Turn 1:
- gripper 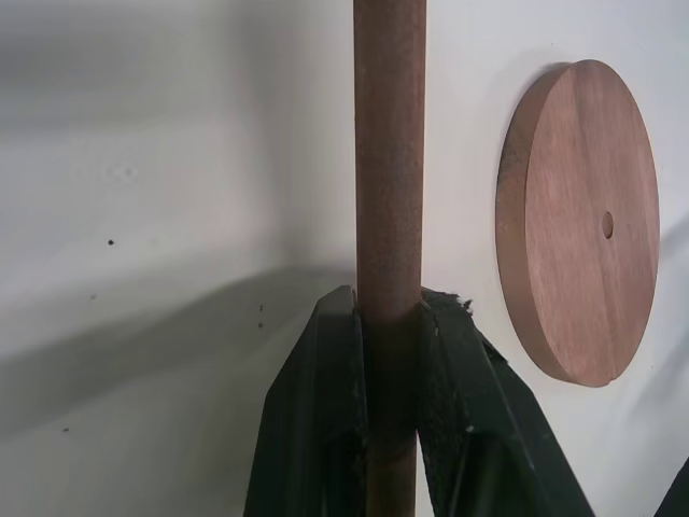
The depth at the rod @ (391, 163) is 7.3 centimeters.
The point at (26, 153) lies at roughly 7.3 centimeters from the camera.
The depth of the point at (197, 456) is 9.2 centimeters.
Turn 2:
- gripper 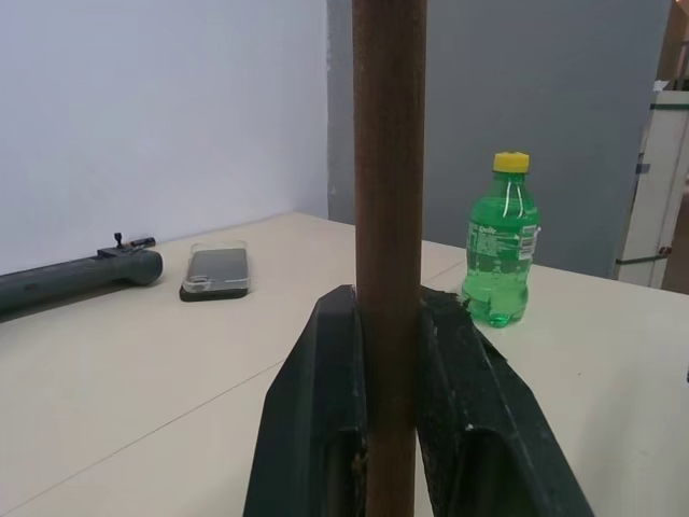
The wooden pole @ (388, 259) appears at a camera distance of 7.7 centimeters.
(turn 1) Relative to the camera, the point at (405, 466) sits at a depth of 8.5 centimeters.
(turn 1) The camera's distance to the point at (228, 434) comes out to 9.5 centimeters.
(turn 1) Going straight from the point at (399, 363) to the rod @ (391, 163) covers 3.7 centimeters.
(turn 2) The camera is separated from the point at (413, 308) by 7.9 centimeters.
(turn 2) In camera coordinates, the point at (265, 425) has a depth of 6.2 centimeters.
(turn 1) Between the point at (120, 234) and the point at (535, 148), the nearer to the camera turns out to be the point at (120, 234).
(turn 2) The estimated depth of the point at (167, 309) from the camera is 45.9 centimeters.
